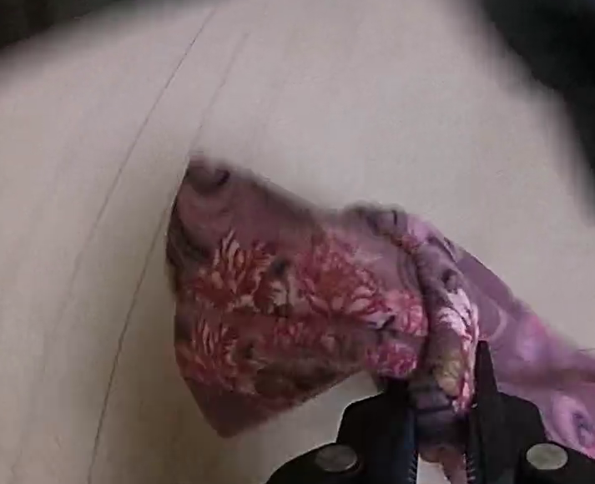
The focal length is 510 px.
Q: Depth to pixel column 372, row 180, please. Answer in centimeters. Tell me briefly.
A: Close to 34.2 cm.
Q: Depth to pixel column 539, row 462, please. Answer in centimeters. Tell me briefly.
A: Close to 7.5 cm.
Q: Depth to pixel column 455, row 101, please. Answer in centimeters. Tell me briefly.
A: Close to 40.0 cm.
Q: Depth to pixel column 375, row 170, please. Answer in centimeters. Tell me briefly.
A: Close to 34.7 cm.
